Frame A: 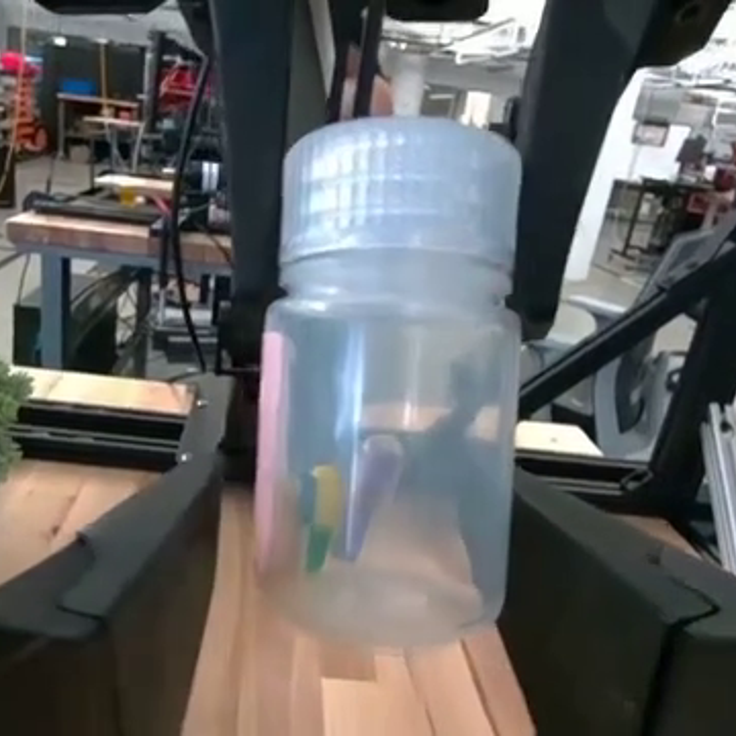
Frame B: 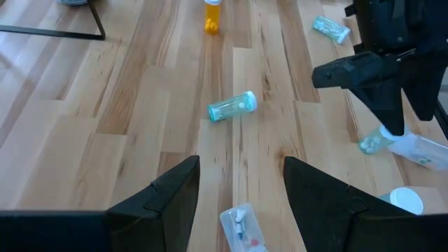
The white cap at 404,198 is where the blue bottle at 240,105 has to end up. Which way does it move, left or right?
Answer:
Right
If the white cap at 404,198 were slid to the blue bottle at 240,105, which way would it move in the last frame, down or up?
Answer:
Up
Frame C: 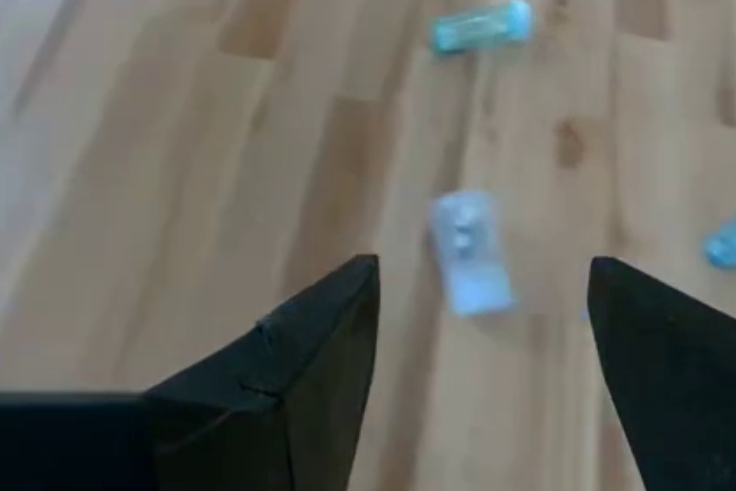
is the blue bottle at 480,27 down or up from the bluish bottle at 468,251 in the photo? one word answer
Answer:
Up
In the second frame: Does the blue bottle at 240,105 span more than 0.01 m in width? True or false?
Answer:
True
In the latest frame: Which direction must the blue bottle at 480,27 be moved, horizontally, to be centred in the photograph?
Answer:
Left
